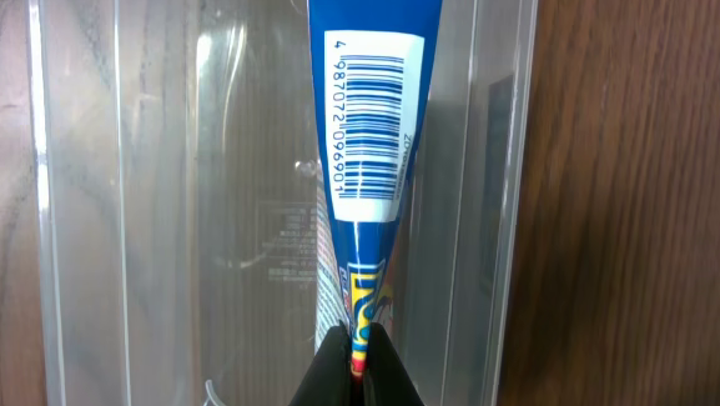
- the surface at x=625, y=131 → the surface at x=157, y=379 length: 28.8 cm
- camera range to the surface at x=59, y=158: 19.8 cm
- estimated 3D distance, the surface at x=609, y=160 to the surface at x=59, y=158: 28.7 cm
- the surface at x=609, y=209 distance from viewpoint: 22.6 cm
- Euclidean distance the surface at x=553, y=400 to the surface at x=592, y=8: 22.0 cm
